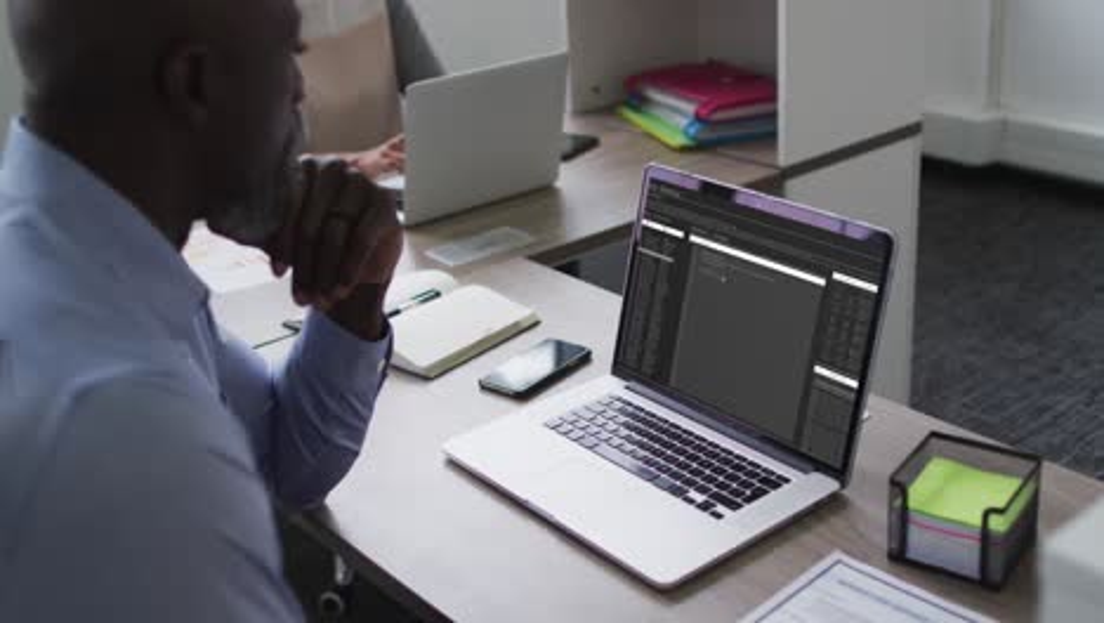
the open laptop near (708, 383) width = 0.31 m
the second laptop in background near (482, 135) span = 0.29 m
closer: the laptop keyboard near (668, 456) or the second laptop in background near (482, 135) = the laptop keyboard
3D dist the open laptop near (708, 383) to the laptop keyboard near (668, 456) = 0.09 m
